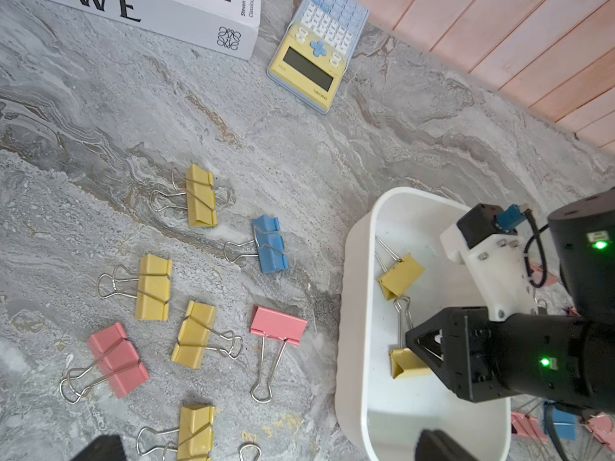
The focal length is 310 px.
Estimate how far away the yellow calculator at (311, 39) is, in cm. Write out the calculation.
Physical span ≈ 7.7 cm
Opposite edges: (288, 28), (348, 58)
Span in the image = √((348 - 288)² + (58 - 28)²) = 67 px
Depth = focal length · physical span / span in the image = 310 · 7.7 / 67 = 35.6 cm
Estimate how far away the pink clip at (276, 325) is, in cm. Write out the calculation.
Physical span ≈ 5.0 cm
Opposite edges: (252, 319), (303, 332)
Span in the image = √((303 - 252)² + (332 - 319)²) = 53 px
Depth = focal length · physical span / span in the image = 310 · 5.0 / 53 = 29.2 cm
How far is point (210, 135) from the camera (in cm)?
31.3
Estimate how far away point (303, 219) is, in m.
0.331
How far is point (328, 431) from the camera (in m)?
0.300
